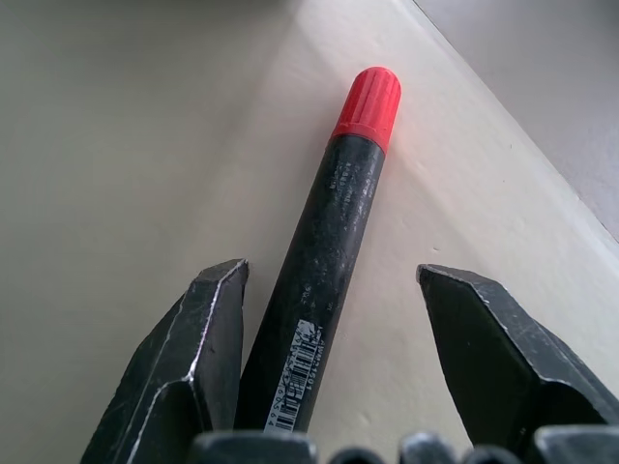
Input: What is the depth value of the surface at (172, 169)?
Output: roughly 114 mm
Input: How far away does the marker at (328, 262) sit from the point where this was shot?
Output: roughly 100 mm
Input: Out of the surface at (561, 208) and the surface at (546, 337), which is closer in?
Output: the surface at (546, 337)
